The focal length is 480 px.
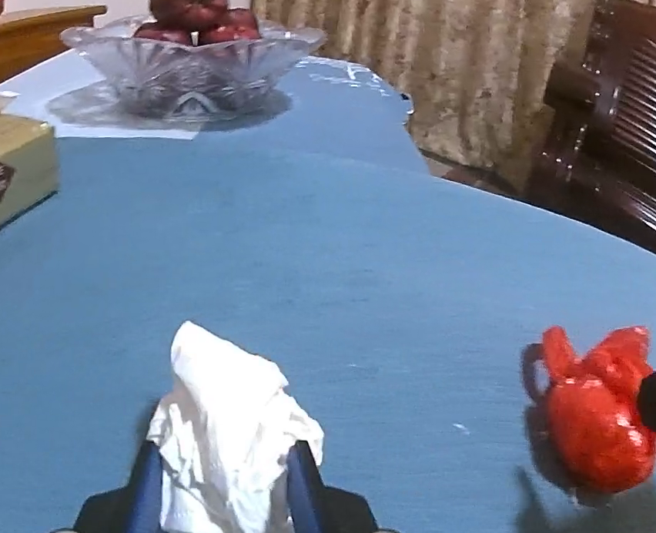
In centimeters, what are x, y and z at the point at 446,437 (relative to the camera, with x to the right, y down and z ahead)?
(4.9, 6.5, 17.5)

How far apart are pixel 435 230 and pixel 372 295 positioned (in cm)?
9.1

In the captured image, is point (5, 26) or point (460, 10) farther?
point (460, 10)

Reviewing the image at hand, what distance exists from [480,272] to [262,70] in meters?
0.271

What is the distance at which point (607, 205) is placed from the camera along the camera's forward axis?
1.056 meters

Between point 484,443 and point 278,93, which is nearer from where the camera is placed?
point 484,443

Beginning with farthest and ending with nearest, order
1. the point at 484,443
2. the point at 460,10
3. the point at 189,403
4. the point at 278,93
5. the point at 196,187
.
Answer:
the point at 460,10 > the point at 278,93 > the point at 196,187 > the point at 484,443 > the point at 189,403

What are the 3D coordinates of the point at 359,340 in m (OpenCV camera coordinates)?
(0.015, 0.033, 0.211)

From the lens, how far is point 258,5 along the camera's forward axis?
2146 millimetres

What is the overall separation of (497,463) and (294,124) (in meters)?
0.370

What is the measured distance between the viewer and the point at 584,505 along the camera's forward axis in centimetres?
15.7

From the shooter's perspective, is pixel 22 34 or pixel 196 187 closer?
pixel 196 187

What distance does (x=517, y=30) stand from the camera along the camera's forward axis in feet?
5.539

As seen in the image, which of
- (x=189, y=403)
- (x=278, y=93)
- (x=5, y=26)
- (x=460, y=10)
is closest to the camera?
(x=189, y=403)

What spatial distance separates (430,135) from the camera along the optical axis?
2.078 meters

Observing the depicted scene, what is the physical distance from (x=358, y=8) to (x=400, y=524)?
218.9 centimetres

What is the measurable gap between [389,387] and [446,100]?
201.2 cm

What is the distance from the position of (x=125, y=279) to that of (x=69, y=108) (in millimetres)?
337

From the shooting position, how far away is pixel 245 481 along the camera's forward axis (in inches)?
4.02

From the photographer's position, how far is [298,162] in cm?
35.5

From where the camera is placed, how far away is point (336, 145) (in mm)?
417

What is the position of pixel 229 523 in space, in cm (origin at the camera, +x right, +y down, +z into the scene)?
(-2.2, 6.1, 9.9)

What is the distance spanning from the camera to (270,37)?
1.638ft
